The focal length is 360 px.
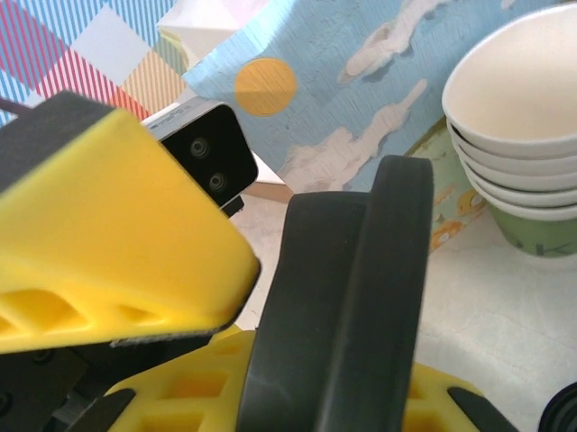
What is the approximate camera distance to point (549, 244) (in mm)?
245

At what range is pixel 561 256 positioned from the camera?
0.26 meters

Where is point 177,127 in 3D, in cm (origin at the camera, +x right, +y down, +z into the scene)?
(-4.2, -3.6, 14.0)

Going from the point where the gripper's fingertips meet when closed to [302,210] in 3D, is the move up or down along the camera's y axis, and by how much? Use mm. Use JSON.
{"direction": "up", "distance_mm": 36}

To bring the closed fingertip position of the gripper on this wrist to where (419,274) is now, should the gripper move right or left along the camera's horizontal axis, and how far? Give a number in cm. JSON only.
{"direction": "right", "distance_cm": 1.7}

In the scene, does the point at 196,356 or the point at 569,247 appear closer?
the point at 196,356

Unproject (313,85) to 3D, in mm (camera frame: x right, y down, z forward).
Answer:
(15, -67, 179)

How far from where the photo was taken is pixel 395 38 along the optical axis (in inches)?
7.06

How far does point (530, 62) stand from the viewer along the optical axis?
0.19m

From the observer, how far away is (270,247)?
17.80 inches

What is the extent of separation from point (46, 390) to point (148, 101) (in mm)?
616

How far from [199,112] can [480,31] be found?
0.17 m

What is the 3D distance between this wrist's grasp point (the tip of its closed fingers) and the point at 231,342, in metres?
0.02

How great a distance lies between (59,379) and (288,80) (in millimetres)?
152

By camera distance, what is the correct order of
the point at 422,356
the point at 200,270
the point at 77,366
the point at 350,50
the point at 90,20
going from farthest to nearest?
the point at 90,20
the point at 422,356
the point at 350,50
the point at 77,366
the point at 200,270

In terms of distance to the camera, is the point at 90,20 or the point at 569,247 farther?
the point at 90,20

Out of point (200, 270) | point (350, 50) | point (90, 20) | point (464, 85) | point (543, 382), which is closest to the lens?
point (200, 270)

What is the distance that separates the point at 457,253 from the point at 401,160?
0.30 metres

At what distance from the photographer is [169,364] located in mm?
72

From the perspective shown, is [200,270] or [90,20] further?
[90,20]

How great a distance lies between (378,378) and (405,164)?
36 mm

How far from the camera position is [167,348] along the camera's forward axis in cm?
14.2

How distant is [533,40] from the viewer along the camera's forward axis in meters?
0.19

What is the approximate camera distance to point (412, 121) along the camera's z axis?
223mm

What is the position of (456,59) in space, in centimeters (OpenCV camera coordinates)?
(10.1, -9.2, 20.5)

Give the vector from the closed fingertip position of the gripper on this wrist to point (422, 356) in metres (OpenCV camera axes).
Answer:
(0.115, 0.083, 0.205)
